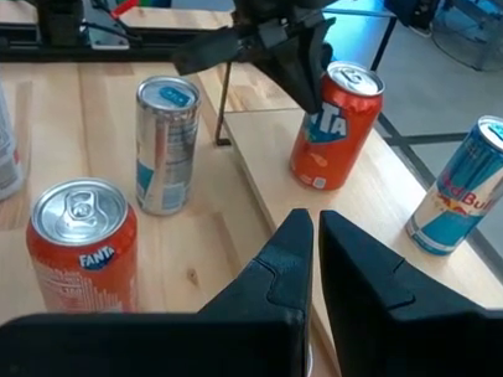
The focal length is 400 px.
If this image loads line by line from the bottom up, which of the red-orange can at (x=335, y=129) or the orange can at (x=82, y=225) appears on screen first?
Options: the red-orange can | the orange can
the orange can
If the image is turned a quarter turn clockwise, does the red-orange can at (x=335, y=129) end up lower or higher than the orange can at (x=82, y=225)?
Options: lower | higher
lower
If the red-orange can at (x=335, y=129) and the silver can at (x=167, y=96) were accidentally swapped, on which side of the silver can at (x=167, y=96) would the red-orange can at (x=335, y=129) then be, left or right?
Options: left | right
left
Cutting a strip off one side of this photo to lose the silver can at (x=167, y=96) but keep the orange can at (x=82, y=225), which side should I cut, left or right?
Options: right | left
right
